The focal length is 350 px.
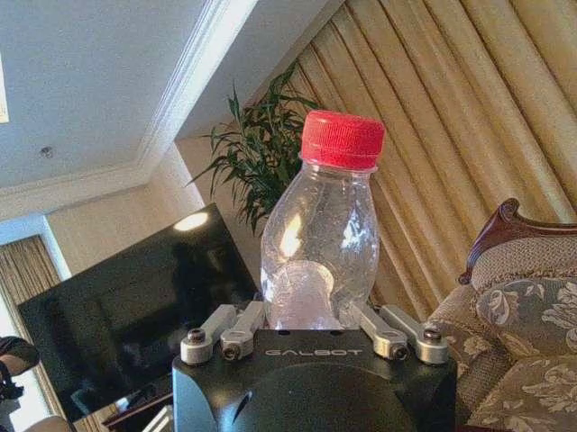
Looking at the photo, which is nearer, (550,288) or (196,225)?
(550,288)

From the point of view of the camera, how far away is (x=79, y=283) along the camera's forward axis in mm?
2546

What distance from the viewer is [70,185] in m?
3.04

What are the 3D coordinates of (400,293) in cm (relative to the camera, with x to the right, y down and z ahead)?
(85.6, 55.7, 260.3)

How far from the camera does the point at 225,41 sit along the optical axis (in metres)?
1.95

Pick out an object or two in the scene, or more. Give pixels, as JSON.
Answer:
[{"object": "bottle", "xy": [325, 225]}]

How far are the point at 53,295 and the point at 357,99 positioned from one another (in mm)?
2564

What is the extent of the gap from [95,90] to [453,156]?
217.4 cm

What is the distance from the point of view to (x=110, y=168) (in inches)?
127.31

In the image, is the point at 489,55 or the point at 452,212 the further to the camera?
the point at 452,212

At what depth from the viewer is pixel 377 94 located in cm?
226.6

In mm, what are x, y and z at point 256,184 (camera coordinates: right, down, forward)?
(-169, -207, 2107)

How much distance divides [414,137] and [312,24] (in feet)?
3.17

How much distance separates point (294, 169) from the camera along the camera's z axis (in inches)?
76.85

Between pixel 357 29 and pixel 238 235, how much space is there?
1682mm

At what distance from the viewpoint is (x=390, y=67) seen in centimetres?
214.9

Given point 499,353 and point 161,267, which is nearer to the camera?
point 499,353

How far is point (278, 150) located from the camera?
209.0 cm
